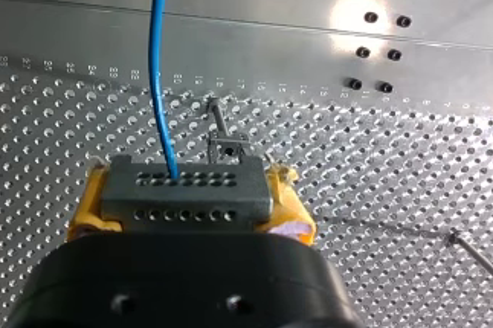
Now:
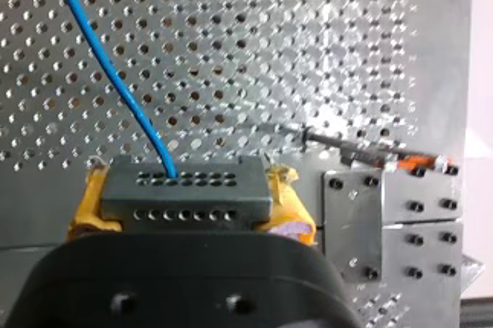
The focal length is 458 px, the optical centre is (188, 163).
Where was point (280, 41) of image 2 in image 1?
out of view
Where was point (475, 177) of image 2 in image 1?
out of view
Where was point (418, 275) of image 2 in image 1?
out of view
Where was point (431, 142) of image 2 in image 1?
out of view
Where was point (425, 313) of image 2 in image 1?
out of view
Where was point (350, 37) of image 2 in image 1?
out of view
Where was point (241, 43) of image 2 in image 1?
out of view
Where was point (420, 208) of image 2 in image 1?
out of view
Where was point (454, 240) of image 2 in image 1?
out of view
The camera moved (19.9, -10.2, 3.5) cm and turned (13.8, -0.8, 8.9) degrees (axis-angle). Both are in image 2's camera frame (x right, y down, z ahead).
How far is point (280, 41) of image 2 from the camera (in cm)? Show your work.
Match in image 1: out of view, so can't triangulate
Depth ≈ 39.6 cm
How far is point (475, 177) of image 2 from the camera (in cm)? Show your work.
Match in image 1: out of view, so can't triangulate
Depth ≈ 43.7 cm
